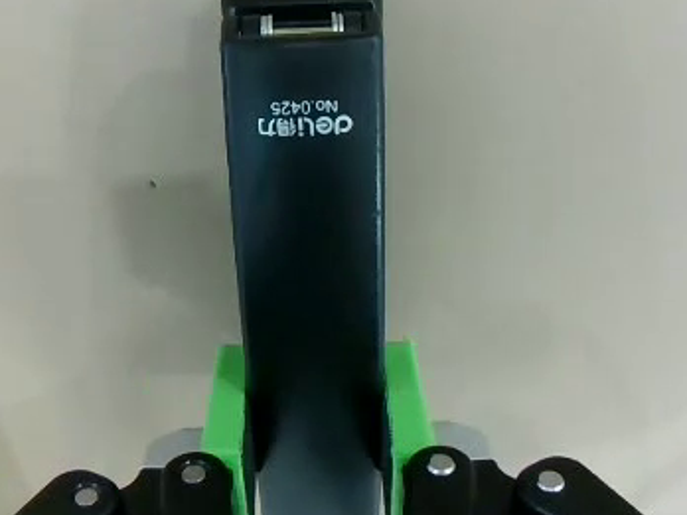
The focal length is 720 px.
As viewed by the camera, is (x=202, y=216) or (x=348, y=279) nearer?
(x=348, y=279)

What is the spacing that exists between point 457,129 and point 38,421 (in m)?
0.156

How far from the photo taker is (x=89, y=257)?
17.6 cm

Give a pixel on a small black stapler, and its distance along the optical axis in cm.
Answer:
[305, 214], 13.0 cm

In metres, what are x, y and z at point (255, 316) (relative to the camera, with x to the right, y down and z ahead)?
(-0.017, 0.012, 0.138)

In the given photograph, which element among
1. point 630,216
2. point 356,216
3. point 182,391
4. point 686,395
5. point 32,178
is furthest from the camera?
point 686,395

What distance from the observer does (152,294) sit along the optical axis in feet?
0.605

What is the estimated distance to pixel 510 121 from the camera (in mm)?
163

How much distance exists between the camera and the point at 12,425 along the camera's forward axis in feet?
0.696

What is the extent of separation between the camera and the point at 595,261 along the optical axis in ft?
0.625

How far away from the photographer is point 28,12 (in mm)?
138

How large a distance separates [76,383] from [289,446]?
85mm

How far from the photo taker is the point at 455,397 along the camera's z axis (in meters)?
0.217

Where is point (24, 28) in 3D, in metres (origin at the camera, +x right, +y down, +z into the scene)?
(-0.069, -0.049, 0.140)

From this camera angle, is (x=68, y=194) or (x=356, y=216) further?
(x=68, y=194)

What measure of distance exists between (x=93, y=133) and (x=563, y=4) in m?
0.110

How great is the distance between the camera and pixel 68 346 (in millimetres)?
193

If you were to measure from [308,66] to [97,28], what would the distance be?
54mm
